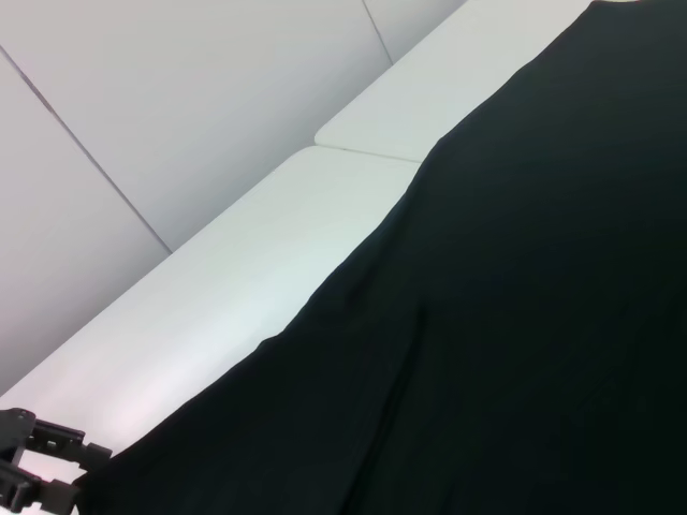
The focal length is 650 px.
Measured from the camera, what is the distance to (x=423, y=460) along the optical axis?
35.6 centimetres

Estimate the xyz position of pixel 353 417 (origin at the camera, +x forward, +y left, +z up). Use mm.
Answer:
(402, -2, -98)

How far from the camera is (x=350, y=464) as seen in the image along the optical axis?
376 mm

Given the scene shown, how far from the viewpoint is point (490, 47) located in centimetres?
73.2

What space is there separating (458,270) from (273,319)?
163mm

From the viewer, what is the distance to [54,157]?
71.6 centimetres

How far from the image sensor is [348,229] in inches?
23.02

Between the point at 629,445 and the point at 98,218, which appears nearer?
the point at 629,445

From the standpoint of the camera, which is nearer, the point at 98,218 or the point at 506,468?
the point at 506,468

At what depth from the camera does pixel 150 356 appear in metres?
0.582

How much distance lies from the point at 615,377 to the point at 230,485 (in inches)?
9.33

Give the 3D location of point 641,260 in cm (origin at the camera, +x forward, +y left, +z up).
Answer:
(39.4, -17.5, 0.0)

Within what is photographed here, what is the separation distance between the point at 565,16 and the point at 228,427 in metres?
0.548

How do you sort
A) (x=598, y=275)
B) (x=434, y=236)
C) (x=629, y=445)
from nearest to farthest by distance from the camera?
(x=629, y=445) → (x=598, y=275) → (x=434, y=236)

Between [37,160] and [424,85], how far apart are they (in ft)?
1.420

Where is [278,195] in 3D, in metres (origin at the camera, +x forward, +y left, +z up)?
(0.708, 0.078, 0.070)

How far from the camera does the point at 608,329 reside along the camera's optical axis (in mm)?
366

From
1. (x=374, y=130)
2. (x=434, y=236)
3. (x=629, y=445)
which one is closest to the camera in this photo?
(x=629, y=445)

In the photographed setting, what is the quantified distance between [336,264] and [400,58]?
0.395m

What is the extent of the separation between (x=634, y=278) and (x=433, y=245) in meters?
0.156

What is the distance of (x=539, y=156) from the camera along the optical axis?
526 mm

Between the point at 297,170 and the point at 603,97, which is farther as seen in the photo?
the point at 297,170

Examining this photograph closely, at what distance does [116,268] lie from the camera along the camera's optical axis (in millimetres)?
786
